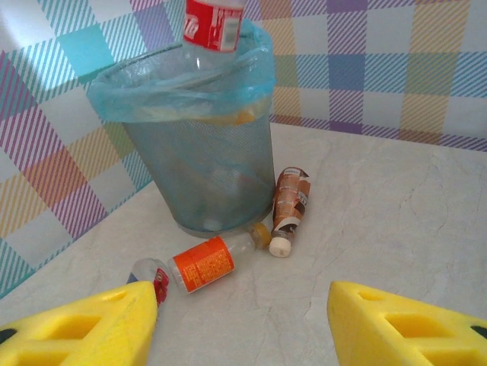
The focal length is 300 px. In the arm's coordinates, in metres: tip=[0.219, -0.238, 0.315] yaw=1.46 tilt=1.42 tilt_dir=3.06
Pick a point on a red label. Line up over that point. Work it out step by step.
Red label: at (214, 23)
Where the gripper would land: below the picture
Error right in the picture ≈ -0.016 m
Error up in the picture ≈ 0.301 m
Picture right, in the arm's axes = (cos(yaw), sin(yaw)) = (cos(1.46), sin(1.46)) = (0.111, 0.994)
Picture up, in the arm's axes = (-sin(yaw), cos(yaw)) = (-0.994, 0.111)
Move = error right × picture right + error up × picture up = -0.016 × (0.111, 0.994) + 0.301 × (-0.994, 0.111) = (-0.301, 0.018) m
Goal = tip + move = (0.219, -0.238) + (-0.301, 0.018) = (-0.082, -0.220) m
Length of the move = √((-0.301)² + 0.018²) = 0.302 m
Lined up before the move (within 0.02 m)? 0.302 ≥ 0.02, so no
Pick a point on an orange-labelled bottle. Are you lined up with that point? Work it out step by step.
Orange-labelled bottle: at (199, 264)
Where the gripper would land: below the picture
Error right in the picture ≈ -0.105 m
Error up in the picture ≈ 0.226 m
Picture right, in the arm's axes = (cos(yaw), sin(yaw)) = (cos(1.46), sin(1.46)) = (0.111, 0.994)
Picture up, in the arm's axes = (-sin(yaw), cos(yaw)) = (-0.994, 0.111)
Move = error right × picture right + error up × picture up = -0.105 × (0.111, 0.994) + 0.226 × (-0.994, 0.111) = (-0.236, -0.079) m
Goal = tip + move = (0.219, -0.238) + (-0.236, -0.079) = (-0.017, -0.317) m
Length of the move = √((-0.236)² + (-0.079)²) = 0.249 m
Lined up (within 0.02 m)? 0.249 ≥ 0.02, so no
